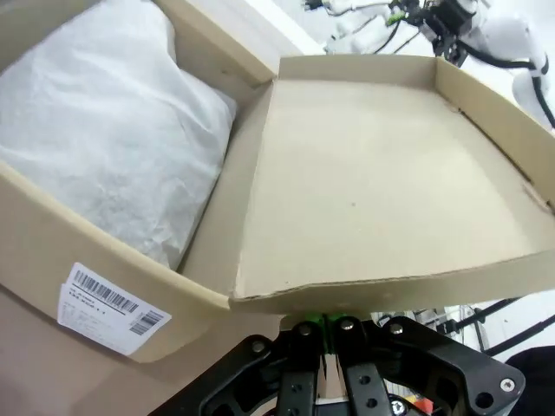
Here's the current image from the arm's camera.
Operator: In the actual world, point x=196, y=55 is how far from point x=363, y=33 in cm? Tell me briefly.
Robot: Around 229.6 centimetres, point to point.
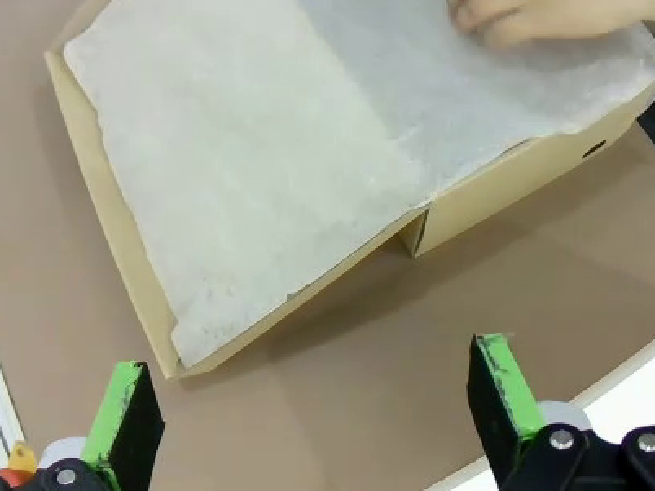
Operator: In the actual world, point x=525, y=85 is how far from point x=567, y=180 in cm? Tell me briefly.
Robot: Around 13.7 centimetres, point to point.
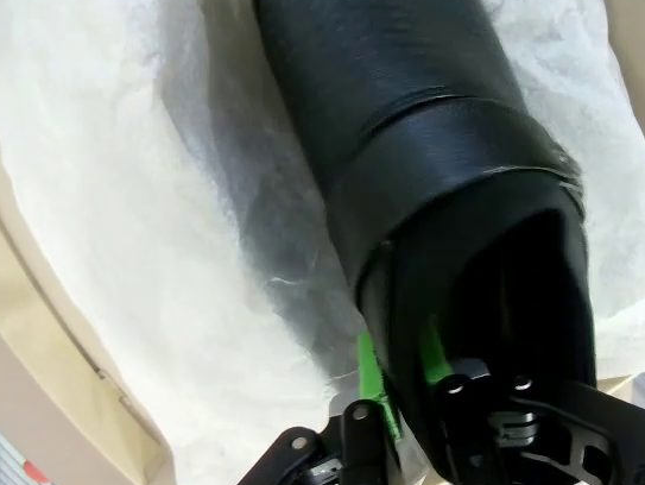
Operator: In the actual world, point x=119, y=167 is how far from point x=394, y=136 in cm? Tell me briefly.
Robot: Around 10.7 centimetres, point to point.
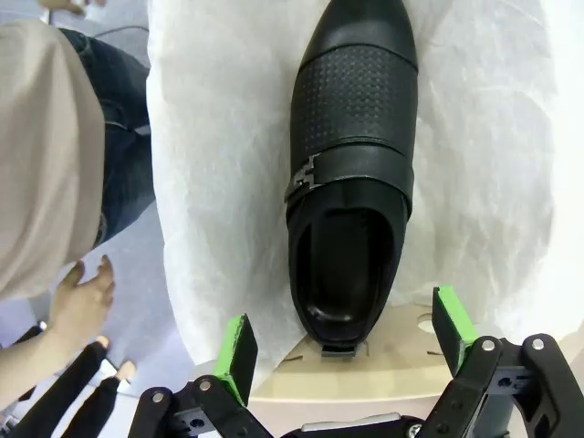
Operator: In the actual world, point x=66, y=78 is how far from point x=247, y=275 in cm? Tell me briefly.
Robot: Around 30.6 centimetres, point to point.
